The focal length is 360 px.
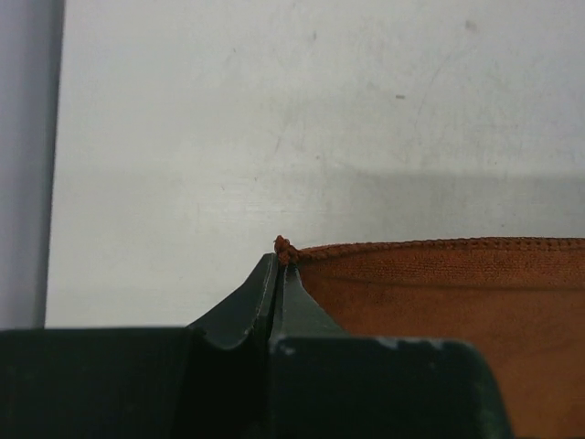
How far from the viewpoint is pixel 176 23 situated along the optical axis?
16.18 inches

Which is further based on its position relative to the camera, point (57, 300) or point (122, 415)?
point (57, 300)

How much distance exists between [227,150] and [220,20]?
0.505ft

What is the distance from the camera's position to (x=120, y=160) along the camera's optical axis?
0.40 meters

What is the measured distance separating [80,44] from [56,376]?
48.3 centimetres

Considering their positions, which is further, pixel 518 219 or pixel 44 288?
pixel 518 219

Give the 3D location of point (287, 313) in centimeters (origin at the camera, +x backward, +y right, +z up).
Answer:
(-8.6, -0.1, -2.1)

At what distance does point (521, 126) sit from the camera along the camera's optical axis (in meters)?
0.43

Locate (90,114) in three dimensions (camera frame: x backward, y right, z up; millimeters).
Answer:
(-399, -224, 122)

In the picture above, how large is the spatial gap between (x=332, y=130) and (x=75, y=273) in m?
0.33

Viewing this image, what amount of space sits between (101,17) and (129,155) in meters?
0.16

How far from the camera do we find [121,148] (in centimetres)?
39.9

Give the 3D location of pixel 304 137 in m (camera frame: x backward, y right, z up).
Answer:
(-0.412, 0.016, 0.098)

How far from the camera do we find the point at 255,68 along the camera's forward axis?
413mm

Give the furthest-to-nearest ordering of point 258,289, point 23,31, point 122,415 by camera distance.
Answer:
point 23,31 > point 258,289 > point 122,415

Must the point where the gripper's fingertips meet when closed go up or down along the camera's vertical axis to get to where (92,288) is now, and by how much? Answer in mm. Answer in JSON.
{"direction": "down", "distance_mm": 53}

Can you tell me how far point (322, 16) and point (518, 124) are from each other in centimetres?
26.8

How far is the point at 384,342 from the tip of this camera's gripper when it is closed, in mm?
118

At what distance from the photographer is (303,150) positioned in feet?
1.35

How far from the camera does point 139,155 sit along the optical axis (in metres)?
0.40

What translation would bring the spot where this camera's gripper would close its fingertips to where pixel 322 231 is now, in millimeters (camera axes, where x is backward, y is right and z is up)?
(-256, 41, 8)

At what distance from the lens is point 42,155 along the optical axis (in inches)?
15.51

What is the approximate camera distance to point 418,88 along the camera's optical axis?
1.388 feet

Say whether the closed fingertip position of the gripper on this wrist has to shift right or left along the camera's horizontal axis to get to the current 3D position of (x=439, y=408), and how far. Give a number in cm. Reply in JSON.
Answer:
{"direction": "right", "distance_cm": 1.7}

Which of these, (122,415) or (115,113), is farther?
(115,113)

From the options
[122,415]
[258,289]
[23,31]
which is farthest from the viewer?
[23,31]

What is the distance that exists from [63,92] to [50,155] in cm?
7.1
